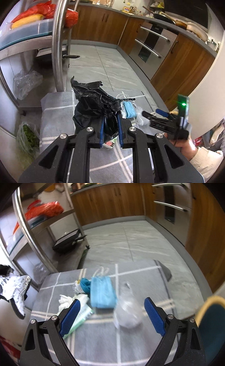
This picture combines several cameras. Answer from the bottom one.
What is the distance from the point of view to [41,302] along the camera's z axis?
24.8cm

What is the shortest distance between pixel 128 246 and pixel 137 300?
65.6 centimetres

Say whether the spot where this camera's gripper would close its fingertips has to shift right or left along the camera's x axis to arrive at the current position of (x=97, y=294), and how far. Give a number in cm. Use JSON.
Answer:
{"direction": "left", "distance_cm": 3.6}

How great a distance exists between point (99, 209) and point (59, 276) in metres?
1.375

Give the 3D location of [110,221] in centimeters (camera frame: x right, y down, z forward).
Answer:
(-4.8, -95.4, 128.7)

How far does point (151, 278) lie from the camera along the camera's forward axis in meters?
0.229

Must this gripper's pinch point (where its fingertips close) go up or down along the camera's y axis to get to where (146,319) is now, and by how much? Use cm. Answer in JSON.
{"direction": "down", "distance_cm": 6.0}

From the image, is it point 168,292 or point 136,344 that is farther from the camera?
point 168,292

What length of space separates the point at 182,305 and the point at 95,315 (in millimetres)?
454

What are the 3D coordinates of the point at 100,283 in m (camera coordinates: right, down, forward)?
(-0.030, 0.017, 0.206)

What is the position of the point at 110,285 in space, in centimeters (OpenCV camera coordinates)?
(-0.6, 2.3, 20.3)

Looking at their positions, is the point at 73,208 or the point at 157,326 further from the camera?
the point at 73,208

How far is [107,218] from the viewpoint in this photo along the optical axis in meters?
1.261

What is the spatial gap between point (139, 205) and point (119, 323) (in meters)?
1.608

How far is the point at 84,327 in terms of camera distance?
0.180m

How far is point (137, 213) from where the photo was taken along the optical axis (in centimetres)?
115.6

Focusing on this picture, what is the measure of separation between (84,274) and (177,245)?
0.774m

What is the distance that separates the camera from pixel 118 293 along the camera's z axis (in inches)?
8.90

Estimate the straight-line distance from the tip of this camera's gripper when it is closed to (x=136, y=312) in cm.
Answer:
5.1

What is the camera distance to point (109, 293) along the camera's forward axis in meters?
0.192

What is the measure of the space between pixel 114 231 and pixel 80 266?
2.274 feet

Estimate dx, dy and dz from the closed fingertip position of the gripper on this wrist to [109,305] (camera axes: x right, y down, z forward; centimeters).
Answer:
(-0.8, 2.7, 5.0)

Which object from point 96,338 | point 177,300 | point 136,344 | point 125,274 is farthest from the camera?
point 177,300

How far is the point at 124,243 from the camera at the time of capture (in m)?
0.815

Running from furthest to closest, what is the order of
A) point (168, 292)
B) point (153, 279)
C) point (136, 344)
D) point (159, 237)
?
point (159, 237)
point (153, 279)
point (168, 292)
point (136, 344)

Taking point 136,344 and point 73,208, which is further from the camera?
point 73,208

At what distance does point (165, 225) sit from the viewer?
662mm
